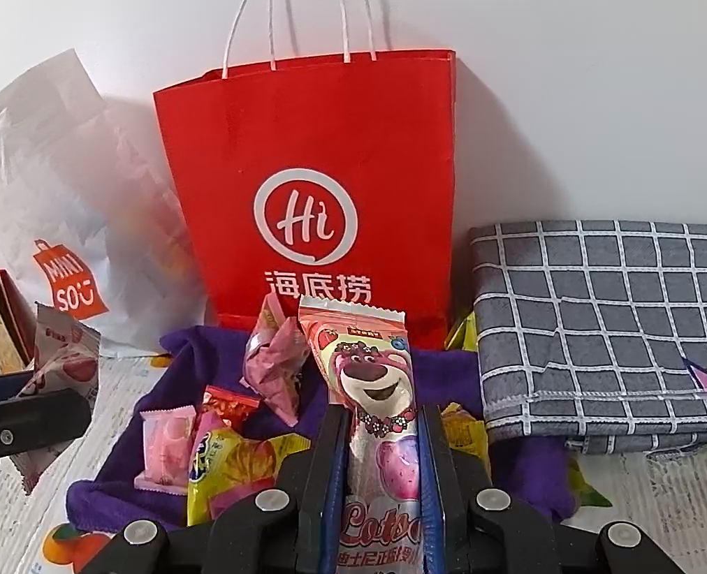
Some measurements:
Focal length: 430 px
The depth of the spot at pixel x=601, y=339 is 32.1 cm.
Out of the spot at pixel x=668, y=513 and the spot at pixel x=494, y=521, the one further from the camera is the spot at pixel x=668, y=513.
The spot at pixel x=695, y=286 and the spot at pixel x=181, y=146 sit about 49.4 cm from each other.
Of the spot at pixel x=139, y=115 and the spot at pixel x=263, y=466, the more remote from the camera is the spot at pixel x=139, y=115.
